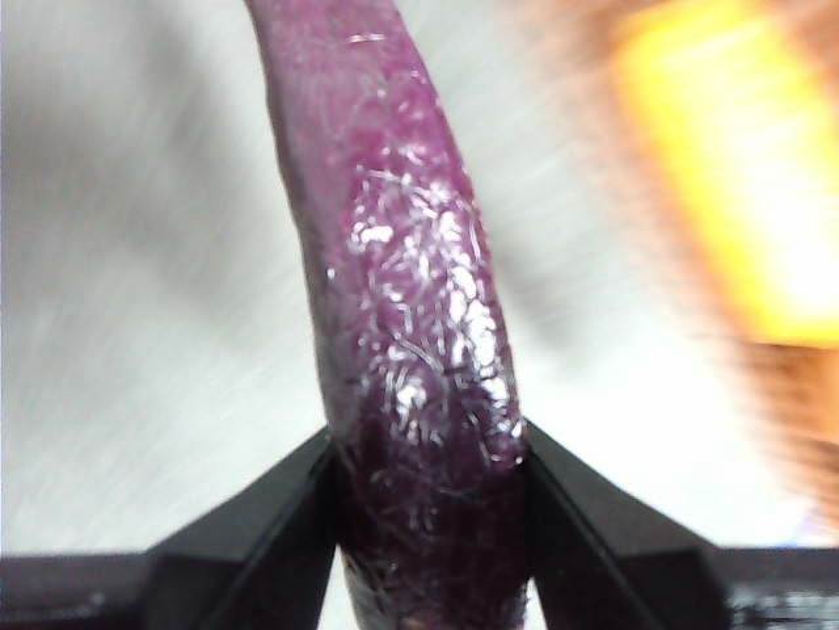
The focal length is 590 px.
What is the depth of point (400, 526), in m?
0.090
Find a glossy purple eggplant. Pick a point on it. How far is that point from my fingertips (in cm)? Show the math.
Where the fingertips would meet: pixel (429, 436), depth: about 13.3 cm
Glossy purple eggplant: pixel (414, 364), depth: about 8.9 cm
Ahead = object depth - fingertip depth = 8.9 - 13.3 = -4.4 cm
Right of the fingertips: about -0.2 cm
Down from the fingertips: about -2.0 cm
Straight-line distance = sqrt(ahead^2 + right^2 + down^2) = sqrt((-4.4)^2 + (-0.2)^2 + (-2.0)^2) = 4.8 cm
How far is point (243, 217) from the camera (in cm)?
30.1
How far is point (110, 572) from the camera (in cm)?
5.5
